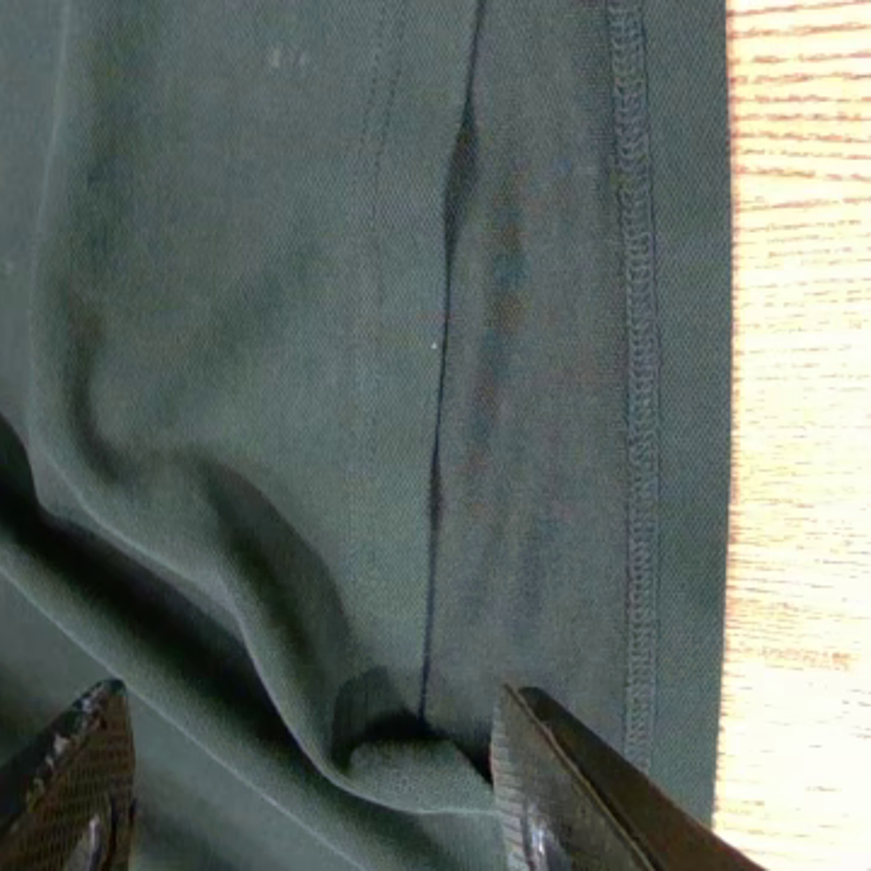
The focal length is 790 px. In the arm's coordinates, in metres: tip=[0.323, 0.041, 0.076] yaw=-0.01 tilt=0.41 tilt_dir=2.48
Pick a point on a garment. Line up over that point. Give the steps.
Garment: at (148, 327)
Spot straight below the gripper: (459, 520)
Error right in the image ≈ -0.079 m
Error up in the image ≈ 0.042 m
Image right, in the arm's axes = (cos(yaw), sin(yaw)) = (cos(-0.01), sin(-0.01)) = (1.000, -0.010)
Image up, in the arm's axes = (-sin(yaw), cos(yaw)) = (0.010, 1.000)
Move = error right × image right + error up × image up = -0.079 × (1.000, -0.010) + 0.042 × (0.010, 1.000) = (-0.079, 0.043) m
Target = tip + move = (0.323, 0.041) + (-0.079, 0.043) = (0.244, 0.084) m
Length of the move = √((-0.079)² + 0.043²) = 0.090 m
Lined up before moving (within 0.02 m)? 0.090 ≥ 0.02, so no
